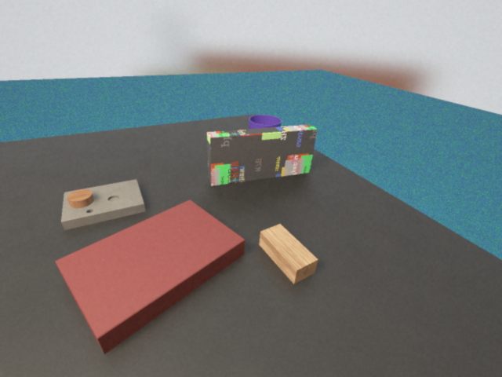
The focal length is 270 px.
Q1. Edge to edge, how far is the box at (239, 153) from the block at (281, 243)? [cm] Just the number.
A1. 15

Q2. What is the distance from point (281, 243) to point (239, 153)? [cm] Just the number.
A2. 19

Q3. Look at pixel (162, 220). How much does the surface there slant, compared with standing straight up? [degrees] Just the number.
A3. 90

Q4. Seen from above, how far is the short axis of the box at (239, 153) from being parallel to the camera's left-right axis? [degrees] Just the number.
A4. 69

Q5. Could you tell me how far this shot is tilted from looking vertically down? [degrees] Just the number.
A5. 58

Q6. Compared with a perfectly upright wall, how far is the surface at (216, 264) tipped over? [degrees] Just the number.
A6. 1

